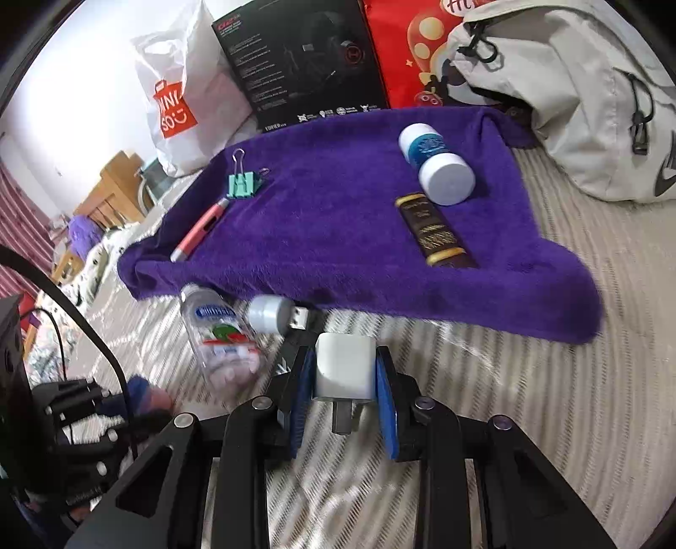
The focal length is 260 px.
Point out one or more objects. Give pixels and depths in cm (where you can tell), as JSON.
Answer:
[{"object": "dark gold-banded tube", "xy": [435, 230], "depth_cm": 14.5}, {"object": "purple towel", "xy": [338, 236], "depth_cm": 18.0}, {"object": "teal binder clip", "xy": [243, 185], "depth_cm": 24.8}, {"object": "white charger plug", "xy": [342, 363], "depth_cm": 10.5}, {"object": "grey backpack", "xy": [583, 105]}, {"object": "pink pen", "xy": [198, 232], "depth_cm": 23.1}]

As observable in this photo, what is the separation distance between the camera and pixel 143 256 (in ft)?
0.665

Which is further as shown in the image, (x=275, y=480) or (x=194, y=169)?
(x=194, y=169)

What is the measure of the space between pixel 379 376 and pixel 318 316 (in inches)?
2.50

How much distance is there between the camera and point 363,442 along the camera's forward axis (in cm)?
10.7

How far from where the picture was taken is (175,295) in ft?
0.676

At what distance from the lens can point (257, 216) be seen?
22.5cm

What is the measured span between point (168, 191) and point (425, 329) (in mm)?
528

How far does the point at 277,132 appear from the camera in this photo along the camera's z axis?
26.4 centimetres

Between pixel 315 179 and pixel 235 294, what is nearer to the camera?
pixel 235 294

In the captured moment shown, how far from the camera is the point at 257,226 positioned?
0.217 meters

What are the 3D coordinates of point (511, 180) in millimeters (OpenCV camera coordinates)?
(104, -67, 127)

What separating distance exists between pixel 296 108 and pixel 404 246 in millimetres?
302

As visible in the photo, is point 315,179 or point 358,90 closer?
point 315,179

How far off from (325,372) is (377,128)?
0.239m

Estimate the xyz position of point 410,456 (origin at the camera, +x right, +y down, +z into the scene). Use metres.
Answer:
(0.020, 0.052, 0.065)

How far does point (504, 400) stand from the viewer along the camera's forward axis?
3.83 inches

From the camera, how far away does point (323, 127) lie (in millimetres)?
246
